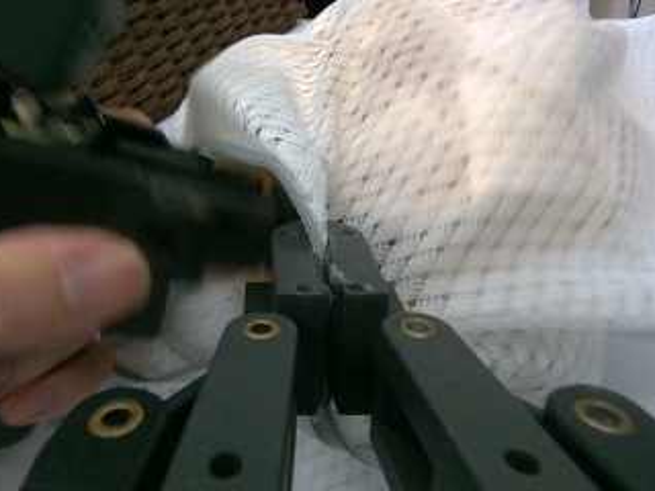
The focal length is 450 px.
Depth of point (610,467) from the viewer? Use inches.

2.5

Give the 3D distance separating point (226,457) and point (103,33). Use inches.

3.4

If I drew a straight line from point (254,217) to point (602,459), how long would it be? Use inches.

3.6

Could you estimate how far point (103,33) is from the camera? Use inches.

3.5

